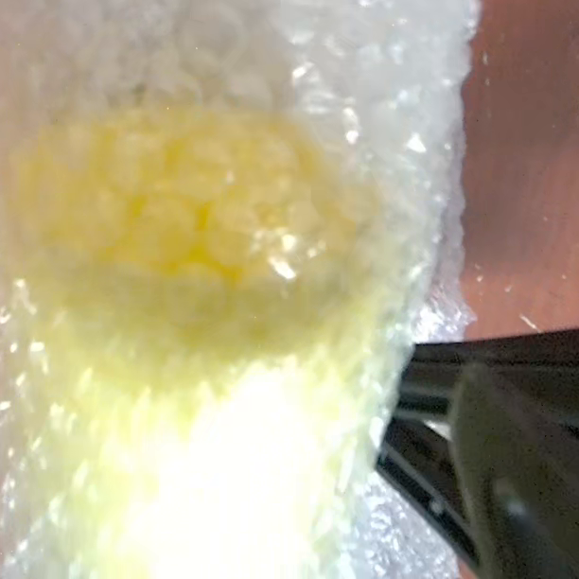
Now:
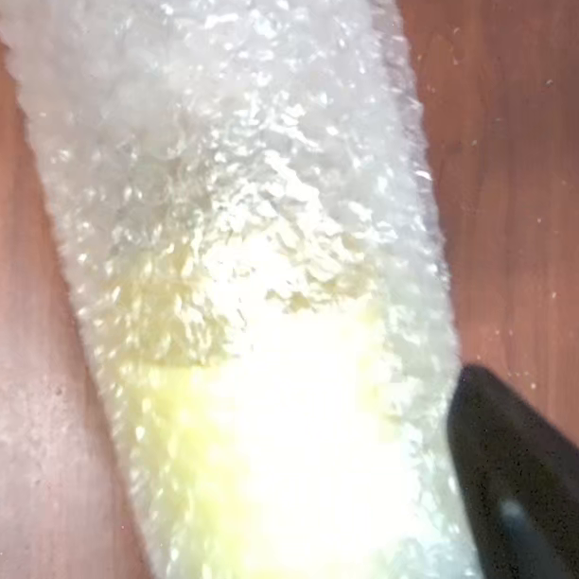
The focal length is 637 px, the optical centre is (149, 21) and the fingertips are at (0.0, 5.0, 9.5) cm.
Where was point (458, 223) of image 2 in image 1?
[569, 120]
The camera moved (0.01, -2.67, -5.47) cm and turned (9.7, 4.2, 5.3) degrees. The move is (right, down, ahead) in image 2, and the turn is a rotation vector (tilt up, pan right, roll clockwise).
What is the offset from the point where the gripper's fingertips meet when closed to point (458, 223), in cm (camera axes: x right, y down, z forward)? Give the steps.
Match in image 1: (569, 120)
Lens distortion: small
Corrected for the turn = (569, 120) rotated by (-9.7, -4.2, -5.3) degrees = (530, 190)
Parallax in x = 530 - 458 = 72 px
Pixels from centre = 530 - 149 = 381 px
Depth = (focal length · move right - pixels from centre · move ahead) / parallax = (637 · 0.01 - 381 · (-5.47)) / 72 = (6.37 - (-2084.07)) / 72 = 2090.44 / 72 = 29.0 cm
Right of the camera ≈ 14.1 cm
Down from the camera ≈ 8.6 cm
Offset = (right, down, depth) - fingertips = (14.1, 8.6, 29.0) - (0.0, 5.0, 9.5) = (14.1, 3.6, 19.5) cm
Is that point where the fingertips would close? no
